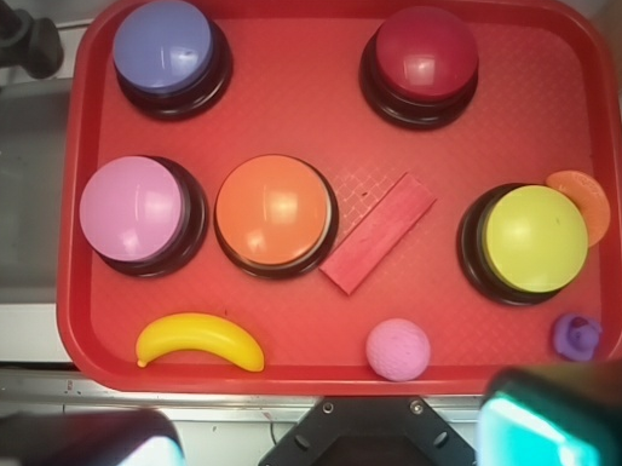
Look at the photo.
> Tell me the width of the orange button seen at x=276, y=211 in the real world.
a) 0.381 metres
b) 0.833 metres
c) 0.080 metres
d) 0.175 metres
c
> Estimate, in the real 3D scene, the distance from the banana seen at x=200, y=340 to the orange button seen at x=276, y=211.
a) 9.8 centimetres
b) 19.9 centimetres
a
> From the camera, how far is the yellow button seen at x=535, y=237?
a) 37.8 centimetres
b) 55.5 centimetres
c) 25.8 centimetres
c
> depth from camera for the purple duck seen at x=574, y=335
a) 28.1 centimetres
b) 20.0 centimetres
a
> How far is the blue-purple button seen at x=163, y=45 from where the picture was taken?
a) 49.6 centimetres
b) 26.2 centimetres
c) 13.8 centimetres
b
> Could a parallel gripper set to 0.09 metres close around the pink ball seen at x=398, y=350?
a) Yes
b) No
a
